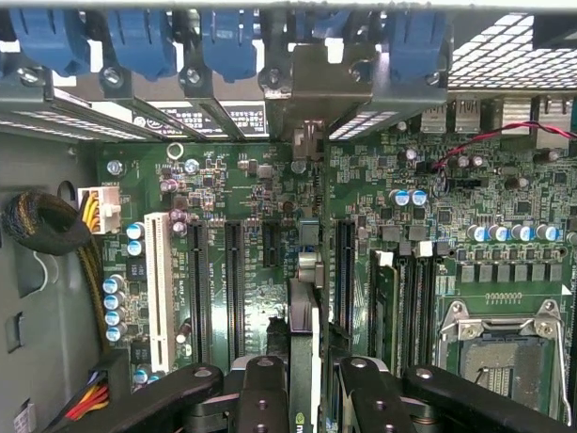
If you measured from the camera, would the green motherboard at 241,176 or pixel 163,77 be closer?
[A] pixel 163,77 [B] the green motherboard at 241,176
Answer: [A] pixel 163,77
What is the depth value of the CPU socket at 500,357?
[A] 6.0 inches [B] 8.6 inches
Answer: [B] 8.6 inches
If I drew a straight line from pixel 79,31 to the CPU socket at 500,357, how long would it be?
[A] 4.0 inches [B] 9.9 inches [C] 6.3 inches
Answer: [B] 9.9 inches
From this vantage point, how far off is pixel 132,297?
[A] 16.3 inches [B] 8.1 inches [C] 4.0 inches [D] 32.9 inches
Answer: [B] 8.1 inches
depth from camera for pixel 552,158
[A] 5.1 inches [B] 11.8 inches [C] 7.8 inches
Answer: [C] 7.8 inches
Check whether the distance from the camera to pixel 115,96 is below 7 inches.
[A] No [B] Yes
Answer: [B] Yes
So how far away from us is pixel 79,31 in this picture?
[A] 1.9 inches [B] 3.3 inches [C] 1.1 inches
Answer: [B] 3.3 inches
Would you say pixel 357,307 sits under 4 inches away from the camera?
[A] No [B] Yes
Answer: [A] No
